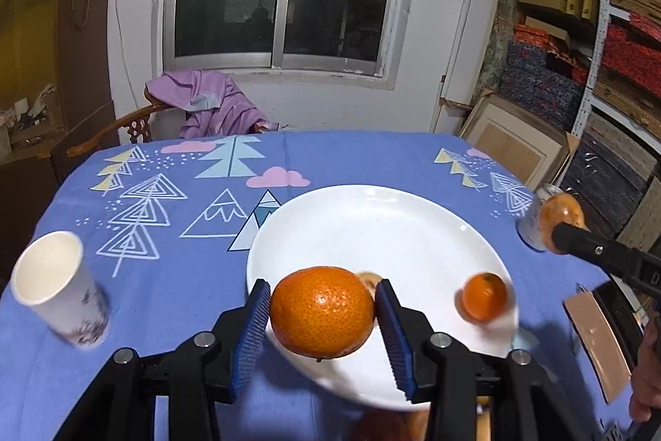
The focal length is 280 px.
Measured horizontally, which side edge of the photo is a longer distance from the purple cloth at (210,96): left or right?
right

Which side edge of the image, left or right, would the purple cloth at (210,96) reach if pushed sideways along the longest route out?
right

